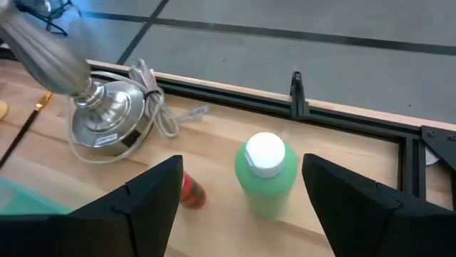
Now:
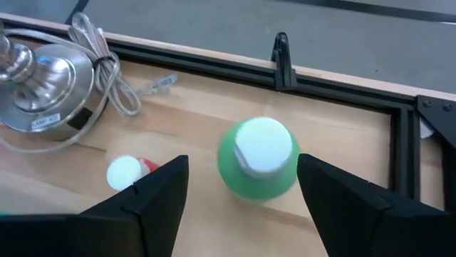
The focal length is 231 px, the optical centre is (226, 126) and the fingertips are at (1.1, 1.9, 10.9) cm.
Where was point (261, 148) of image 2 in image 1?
[263, 151]
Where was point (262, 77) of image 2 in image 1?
[280, 108]
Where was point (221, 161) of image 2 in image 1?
[238, 168]
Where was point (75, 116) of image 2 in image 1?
[128, 136]
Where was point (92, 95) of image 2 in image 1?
[142, 120]
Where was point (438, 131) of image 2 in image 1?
[443, 159]
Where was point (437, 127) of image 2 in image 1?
[442, 155]
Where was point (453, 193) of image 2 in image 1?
out of view
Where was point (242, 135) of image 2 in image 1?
[251, 143]
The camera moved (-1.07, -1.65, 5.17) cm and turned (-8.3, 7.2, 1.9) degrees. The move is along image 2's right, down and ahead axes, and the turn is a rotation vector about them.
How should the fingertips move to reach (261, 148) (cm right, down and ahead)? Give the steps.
Same point in image 1: (263, 151)
Lens distortion: small
With the camera's turn undone = (263, 151) rotated by (8.3, -7.2, -1.9) degrees = (234, 117)
Disparity in y = 117 - 148 = -31 px
Pixels from centre = 117 - 126 = -9 px
Depth = (focal length * move down - pixels from centre * move ahead) / disparity = (231 * (-1.65) - (-9) * 5.17) / (-31) = (-381.15 - (-46.53)) / (-31) = -334.62 / (-31) = 10.8 cm
Right of the camera = (x - centre x) * depth / focal length = (261 - 226) * 10.8 / 231 = 1.6 cm
Down from the camera = (y - centre y) * depth / focal length = (148 - 126) * 10.8 / 231 = 1.0 cm
From the fingertips = (right, down, depth) - fingertips = (1.6, 1.0, 10.8) - (1.1, 1.9, 10.9) = (0.5, -0.9, -0.1) cm
Between the fingers? yes
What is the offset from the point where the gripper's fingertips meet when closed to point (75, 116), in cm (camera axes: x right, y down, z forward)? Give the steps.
Same point in image 1: (128, 136)
Lens distortion: small
With the camera's turn undone = (128, 136) rotated by (8.3, -7.2, -1.9) degrees = (91, 106)
Disparity in x = 91 - 75 = 16 px
Pixels from centre = 91 - 226 = -135 px
Depth = (focal length * move right - pixels from centre * move ahead) / disparity = (231 * (-1.07) - (-135) * 5.17) / 16 = (-247.17 - (-697.95)) / 16 = 450.78 / 16 = 28.2 cm
Right of the camera: about -18.6 cm
Down from the camera: about -1.3 cm
From the fingertips = (right, down, depth) - fingertips = (-18.6, -1.3, 28.2) - (1.1, 1.9, 10.9) = (-19.7, -3.2, 17.3) cm
Between the fingers? no
